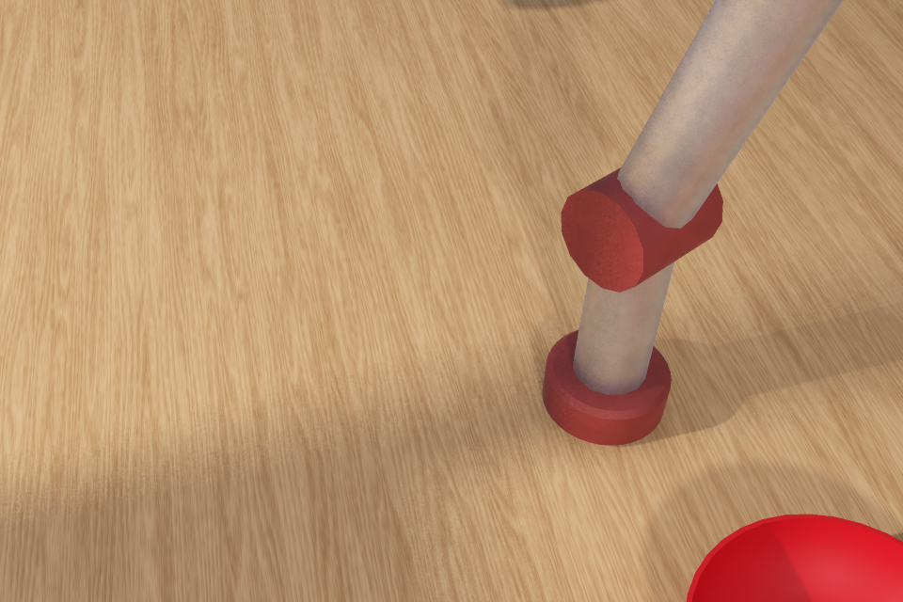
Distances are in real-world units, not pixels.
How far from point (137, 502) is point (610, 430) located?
308 millimetres

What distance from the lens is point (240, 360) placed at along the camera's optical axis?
30.02 inches

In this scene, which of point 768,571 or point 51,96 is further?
point 51,96

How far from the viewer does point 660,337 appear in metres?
0.797

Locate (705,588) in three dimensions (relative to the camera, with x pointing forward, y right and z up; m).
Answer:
(0.605, 0.144, -0.163)

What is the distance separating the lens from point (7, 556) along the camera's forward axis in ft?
2.103

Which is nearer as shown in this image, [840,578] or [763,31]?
[763,31]

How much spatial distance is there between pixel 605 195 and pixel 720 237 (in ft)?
1.046

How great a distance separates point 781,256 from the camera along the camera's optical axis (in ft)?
2.853

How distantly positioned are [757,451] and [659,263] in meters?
0.189

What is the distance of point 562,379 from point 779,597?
0.191m

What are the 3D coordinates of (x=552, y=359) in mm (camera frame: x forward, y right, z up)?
(728, 69, -40)

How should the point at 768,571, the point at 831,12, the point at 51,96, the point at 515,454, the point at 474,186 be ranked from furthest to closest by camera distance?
1. the point at 51,96
2. the point at 474,186
3. the point at 515,454
4. the point at 768,571
5. the point at 831,12

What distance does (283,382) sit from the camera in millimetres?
749

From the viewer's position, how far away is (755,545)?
62.5 centimetres

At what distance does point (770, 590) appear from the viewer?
0.631m

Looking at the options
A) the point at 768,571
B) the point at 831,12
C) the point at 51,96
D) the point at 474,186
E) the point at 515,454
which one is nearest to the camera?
the point at 831,12

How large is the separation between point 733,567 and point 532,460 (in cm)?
14.9

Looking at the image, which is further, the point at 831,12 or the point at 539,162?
the point at 539,162

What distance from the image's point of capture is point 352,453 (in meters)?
0.707

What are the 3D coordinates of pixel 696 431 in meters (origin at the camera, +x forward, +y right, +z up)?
(0.733, 0.169, -0.090)

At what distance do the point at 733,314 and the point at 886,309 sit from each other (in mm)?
123

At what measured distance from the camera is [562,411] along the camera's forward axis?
714 millimetres
